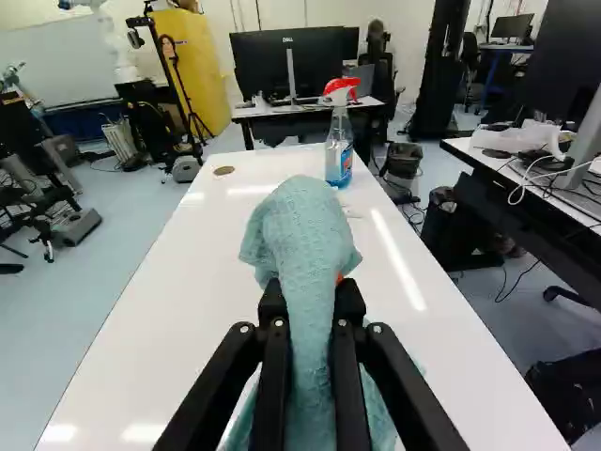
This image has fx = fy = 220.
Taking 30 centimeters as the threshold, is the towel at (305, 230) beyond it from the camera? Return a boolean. False
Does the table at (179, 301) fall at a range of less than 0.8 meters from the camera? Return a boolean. True
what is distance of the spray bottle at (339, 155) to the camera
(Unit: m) 0.599 meters.
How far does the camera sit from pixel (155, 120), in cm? 270.1 centimeters.
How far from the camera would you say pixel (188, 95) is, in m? 3.338 meters.
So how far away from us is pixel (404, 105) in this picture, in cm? 461.9 centimeters.
